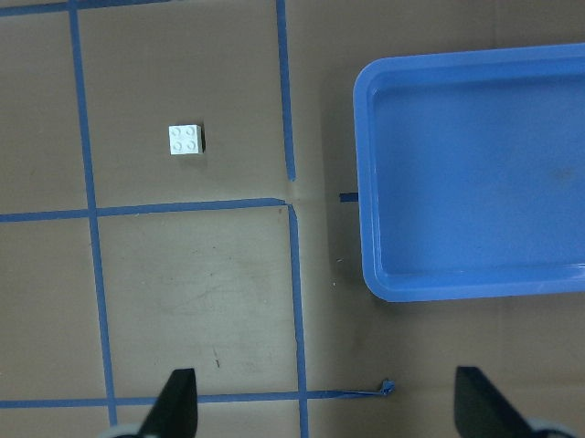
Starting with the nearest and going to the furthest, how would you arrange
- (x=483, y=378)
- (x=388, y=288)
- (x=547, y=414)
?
(x=483, y=378) < (x=388, y=288) < (x=547, y=414)

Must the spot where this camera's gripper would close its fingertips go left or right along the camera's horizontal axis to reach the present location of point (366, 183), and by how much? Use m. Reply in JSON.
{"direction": "right", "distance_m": 0.066}

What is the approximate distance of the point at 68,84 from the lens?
0.496 m

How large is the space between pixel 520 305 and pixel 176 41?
504 millimetres

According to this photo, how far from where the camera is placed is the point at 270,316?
0.511 metres

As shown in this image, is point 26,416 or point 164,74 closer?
point 164,74

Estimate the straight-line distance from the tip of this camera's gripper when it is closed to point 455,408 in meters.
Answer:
0.046

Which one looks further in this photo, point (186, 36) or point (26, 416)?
point (26, 416)

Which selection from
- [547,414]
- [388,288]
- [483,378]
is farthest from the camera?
[547,414]

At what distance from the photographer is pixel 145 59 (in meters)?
0.490

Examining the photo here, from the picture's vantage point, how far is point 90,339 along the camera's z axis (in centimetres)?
52.2

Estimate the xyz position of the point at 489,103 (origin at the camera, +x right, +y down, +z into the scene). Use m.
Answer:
(0.218, -0.132, 0.475)

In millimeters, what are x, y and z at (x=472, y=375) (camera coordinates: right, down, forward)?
(57, 49, 135)

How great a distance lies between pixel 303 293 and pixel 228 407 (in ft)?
0.564

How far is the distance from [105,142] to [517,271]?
504mm

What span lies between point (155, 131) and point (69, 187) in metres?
0.125

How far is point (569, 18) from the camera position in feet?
1.522

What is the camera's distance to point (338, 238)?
19.63 inches

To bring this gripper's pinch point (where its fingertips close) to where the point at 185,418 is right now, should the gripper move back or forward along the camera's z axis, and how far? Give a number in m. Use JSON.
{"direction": "back", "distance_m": 0.031}

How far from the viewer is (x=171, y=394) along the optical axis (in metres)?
0.125

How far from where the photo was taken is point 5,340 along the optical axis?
1.729ft

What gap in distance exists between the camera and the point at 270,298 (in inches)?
20.04

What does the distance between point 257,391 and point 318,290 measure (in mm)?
147

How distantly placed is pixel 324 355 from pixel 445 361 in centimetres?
14.5

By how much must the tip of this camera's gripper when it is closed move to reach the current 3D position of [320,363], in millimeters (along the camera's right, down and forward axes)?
(18, 116, 353)

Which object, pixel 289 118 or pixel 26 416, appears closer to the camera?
pixel 289 118

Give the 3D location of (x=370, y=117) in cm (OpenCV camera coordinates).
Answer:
(8.6, -11.7, 48.0)
